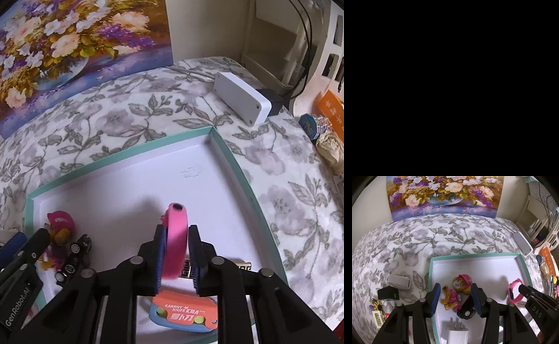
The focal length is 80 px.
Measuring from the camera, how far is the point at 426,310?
0.062m

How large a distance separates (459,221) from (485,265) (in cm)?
21.5

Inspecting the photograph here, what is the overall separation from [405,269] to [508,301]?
292 mm

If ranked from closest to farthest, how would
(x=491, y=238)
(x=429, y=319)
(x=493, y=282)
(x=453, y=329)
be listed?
(x=453, y=329), (x=429, y=319), (x=493, y=282), (x=491, y=238)

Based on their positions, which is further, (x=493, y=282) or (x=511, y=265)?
(x=511, y=265)

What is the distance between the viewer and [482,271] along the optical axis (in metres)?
0.199

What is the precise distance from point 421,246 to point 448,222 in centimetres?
15.4

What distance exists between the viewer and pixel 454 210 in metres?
0.328

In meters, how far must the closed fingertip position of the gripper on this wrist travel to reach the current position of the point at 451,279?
0.055

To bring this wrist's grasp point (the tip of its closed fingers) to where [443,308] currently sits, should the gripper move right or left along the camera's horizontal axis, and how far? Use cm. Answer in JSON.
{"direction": "left", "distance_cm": 2.6}

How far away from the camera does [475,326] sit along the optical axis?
0.135 m

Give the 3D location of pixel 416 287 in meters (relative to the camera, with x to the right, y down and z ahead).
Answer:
(-0.093, 0.056, 0.171)

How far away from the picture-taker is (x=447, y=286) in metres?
0.176

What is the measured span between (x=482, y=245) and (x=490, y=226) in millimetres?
148

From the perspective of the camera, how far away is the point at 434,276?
0.605ft

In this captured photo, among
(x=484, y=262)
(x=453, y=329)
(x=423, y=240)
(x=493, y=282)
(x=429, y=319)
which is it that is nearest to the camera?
(x=453, y=329)

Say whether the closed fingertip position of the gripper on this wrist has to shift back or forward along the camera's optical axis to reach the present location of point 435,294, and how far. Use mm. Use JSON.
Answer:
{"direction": "back", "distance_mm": 44}

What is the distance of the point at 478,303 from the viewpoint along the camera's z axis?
0.077 metres

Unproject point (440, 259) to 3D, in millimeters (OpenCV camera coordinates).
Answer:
(-34, -13, 185)

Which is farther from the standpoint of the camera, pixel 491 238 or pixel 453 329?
pixel 491 238

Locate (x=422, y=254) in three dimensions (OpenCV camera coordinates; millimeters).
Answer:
(-93, -29, 214)

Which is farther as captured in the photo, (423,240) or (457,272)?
(423,240)

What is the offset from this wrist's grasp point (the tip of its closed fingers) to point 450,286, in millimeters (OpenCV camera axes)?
(-10, 14, 47)

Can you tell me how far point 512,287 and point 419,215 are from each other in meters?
0.484

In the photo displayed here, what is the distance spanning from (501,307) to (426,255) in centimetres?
21.2

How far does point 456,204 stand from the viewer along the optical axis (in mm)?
299

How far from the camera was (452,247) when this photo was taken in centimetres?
22.9
